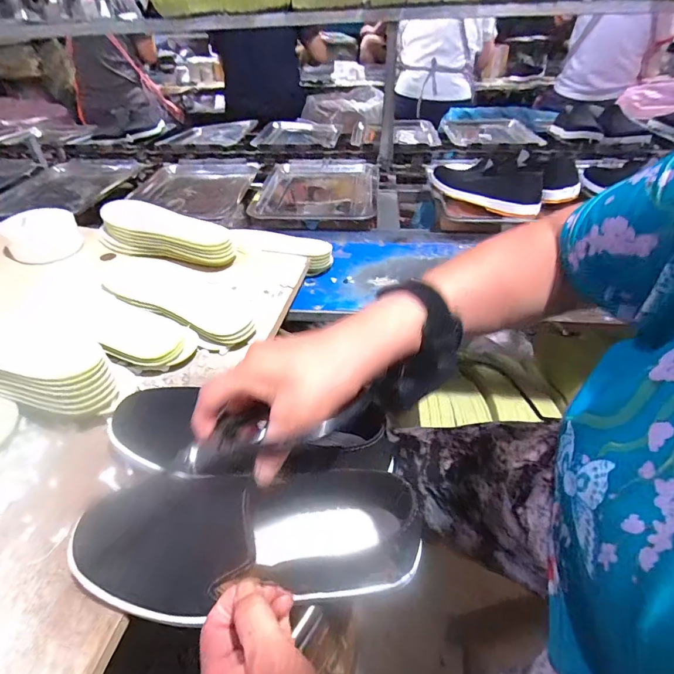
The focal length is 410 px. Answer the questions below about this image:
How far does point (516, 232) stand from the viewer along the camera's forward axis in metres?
0.328

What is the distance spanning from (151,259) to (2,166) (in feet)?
3.070

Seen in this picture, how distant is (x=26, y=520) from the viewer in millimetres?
348

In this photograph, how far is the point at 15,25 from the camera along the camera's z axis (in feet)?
2.922

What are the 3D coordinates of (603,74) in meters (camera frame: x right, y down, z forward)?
(1.262, -1.243, 1.941)

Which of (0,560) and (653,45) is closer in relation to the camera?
(0,560)

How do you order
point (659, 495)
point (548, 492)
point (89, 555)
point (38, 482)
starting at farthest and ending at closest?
point (548, 492) → point (38, 482) → point (89, 555) → point (659, 495)

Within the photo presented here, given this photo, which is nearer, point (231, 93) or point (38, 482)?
point (38, 482)

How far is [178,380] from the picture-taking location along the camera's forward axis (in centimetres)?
47.6

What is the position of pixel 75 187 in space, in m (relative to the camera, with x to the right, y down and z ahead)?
(-0.746, -0.428, 1.172)

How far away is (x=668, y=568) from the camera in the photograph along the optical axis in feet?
0.648

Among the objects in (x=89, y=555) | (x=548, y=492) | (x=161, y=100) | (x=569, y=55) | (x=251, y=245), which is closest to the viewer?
(x=89, y=555)

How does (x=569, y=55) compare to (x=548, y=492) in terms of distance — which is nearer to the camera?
(x=548, y=492)

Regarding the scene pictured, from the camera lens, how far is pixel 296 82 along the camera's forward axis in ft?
7.169

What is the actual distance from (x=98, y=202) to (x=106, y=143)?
0.979ft

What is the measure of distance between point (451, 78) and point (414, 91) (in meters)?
0.218

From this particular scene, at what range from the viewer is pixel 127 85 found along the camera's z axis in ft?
7.275

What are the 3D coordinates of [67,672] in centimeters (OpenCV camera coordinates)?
(-17.6, 21.9, 26.8)

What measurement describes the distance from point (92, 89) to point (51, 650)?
269.2cm

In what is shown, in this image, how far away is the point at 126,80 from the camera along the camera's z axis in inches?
86.39

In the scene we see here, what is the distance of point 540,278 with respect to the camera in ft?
1.011

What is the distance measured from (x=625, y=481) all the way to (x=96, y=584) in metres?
0.348

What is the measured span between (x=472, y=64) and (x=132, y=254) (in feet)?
7.231
